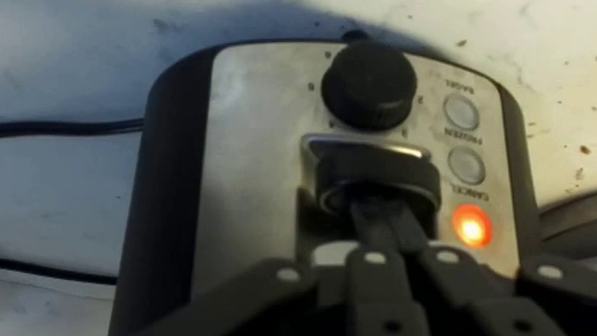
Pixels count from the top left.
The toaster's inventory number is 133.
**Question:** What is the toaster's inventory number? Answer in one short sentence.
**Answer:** The toaster's inventory number is 133.

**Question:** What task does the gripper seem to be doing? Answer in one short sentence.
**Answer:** The gripper seems to be operating the lever on a toaster.

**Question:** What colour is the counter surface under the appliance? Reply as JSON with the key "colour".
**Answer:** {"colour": "white"}

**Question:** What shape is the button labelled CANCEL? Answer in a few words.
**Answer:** Round, like a disc.

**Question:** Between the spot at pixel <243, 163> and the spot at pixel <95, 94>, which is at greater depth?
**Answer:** The spot at pixel <95, 94>

